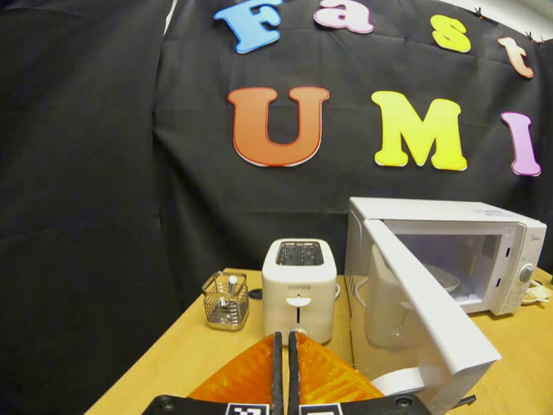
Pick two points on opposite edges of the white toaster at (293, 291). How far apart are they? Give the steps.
Real span ~ 11.7 cm
Edges: (262, 291), (339, 291)
Span in pixels = 339 - 262 = 77 px
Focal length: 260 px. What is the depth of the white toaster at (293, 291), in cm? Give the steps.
Depth = focal length * real span / span in pixels = 260 * 11.7 / 77 = 39.5 cm
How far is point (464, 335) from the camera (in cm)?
10.5
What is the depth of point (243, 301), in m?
0.471
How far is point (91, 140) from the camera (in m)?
0.481
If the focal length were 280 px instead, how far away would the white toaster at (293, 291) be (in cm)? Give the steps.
Depth = focal length * real span / span in pixels = 280 * 11.7 / 77 = 42.5 cm
